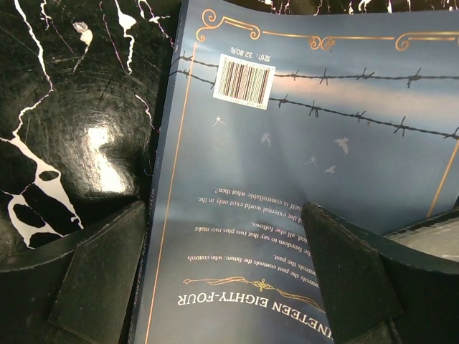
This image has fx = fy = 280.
1. Tell me how far the end effector's fingertips are from the dark blue-grey book. Give it in centimetres.
7.3
